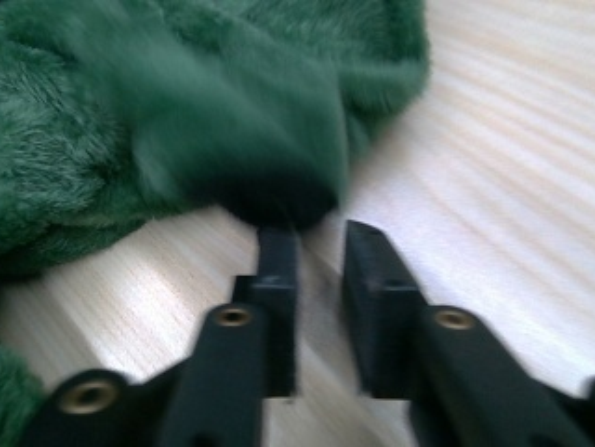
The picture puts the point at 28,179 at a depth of 4.3 inches.
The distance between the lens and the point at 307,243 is 4.7 inches.
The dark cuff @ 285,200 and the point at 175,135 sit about 1.2 inches from each other.
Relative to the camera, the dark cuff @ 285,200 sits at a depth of 3.8 inches.
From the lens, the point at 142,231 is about 5.1 inches away.
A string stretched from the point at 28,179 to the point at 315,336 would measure 3.6 inches.
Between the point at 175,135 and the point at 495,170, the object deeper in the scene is the point at 495,170.
